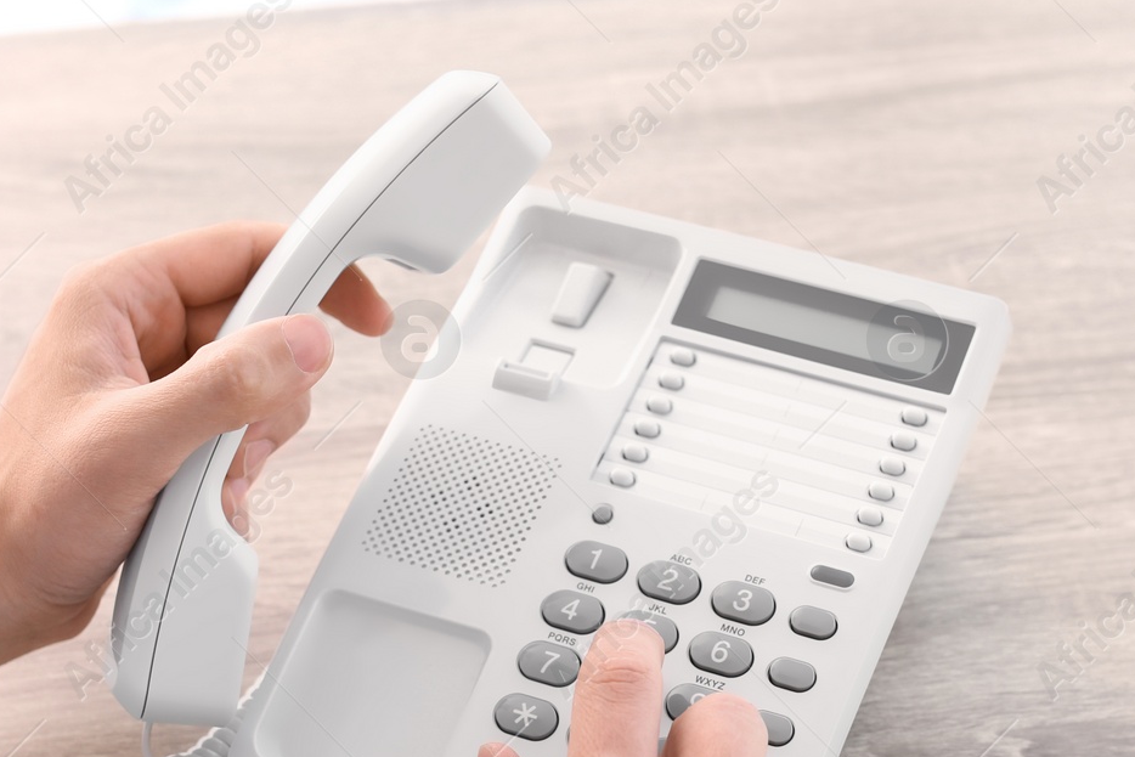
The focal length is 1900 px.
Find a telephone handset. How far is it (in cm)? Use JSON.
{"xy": [339, 230], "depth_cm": 53.0}
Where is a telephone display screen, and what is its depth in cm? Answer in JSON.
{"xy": [825, 327], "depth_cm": 55.3}
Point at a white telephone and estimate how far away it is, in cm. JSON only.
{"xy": [564, 492], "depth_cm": 52.8}
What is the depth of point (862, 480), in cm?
52.6
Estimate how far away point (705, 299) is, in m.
0.563
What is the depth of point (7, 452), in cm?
52.0
